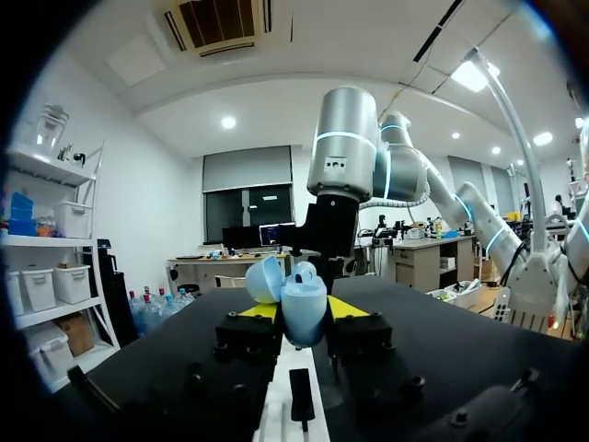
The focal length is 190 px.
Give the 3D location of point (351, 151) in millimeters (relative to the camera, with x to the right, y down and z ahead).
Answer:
(61, -94, 232)

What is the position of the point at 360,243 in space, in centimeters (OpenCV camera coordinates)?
(79.5, 26.3, 262.2)

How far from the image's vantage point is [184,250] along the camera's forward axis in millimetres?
2719

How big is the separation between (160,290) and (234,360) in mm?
2063

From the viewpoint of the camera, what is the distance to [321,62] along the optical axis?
1351 mm

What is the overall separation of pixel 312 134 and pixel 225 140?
1.339 metres

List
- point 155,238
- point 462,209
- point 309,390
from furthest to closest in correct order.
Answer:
point 155,238, point 462,209, point 309,390

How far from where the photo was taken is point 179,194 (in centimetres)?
264.3

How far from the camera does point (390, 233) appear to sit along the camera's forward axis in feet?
6.413

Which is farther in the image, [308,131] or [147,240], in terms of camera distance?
[308,131]

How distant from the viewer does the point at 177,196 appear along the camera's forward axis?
2.594 metres

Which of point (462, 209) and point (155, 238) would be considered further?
point (155, 238)

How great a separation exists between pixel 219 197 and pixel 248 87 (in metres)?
2.050

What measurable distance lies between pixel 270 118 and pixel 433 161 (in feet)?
10.605

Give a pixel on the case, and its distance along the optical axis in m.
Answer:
(303, 310), 0.105 m

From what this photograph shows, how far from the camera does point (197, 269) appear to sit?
9.153 ft

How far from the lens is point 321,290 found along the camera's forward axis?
0.111m

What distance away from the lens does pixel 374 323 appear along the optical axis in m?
0.083
